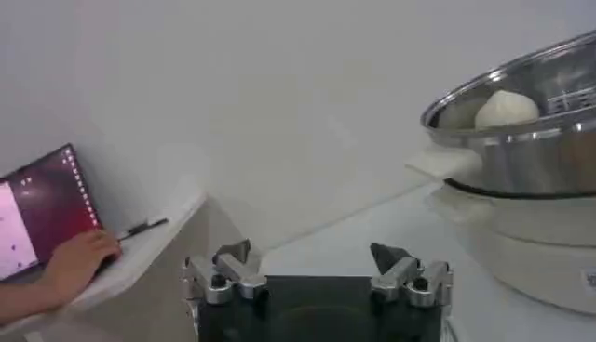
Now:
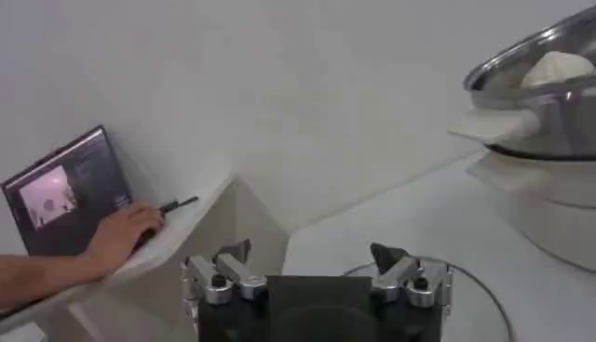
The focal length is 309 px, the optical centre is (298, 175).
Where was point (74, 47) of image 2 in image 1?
[43, 65]
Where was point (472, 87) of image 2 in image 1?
[429, 122]
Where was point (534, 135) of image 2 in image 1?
[478, 173]
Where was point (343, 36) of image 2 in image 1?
[314, 64]
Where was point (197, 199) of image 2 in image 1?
[167, 221]
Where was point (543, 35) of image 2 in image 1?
[489, 77]
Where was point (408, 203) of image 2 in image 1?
[376, 227]
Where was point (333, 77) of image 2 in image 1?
[305, 103]
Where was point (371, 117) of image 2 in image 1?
[341, 142]
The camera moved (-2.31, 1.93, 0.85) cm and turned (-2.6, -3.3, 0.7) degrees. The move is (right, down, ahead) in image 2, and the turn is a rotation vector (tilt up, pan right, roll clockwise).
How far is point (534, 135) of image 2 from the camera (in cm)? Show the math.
Same point in image 1: (478, 173)
Lens distortion: small
With the camera's turn undone = (478, 173) rotated by (2.6, 3.3, -0.7) degrees = (503, 156)
Shift in x = 503 - 534 = -31 px
Pixels from centre = 503 - 298 = 205 px
Depth = (focal length × move right - pixels from centre × move ahead) / shift = (309 × (-2.31) - 205 × 0.85) / (-31) = (-713.79 - 174.25) / (-31) = -888.04 / (-31) = 28.6 cm
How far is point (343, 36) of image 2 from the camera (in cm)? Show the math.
Same point in image 1: (314, 64)
Lens distortion: small
With the camera's turn undone = (314, 64) rotated by (2.6, 3.3, -0.7) degrees = (331, 47)
Shift in x = 331 - 343 = -12 px
Pixels from centre = 331 - 298 = 33 px
Depth = (focal length × move right - pixels from centre × move ahead) / shift = (309 × (-2.31) - 33 × 0.85) / (-12) = (-713.79 - 28.05) / (-12) = -741.84 / (-12) = 61.8 cm
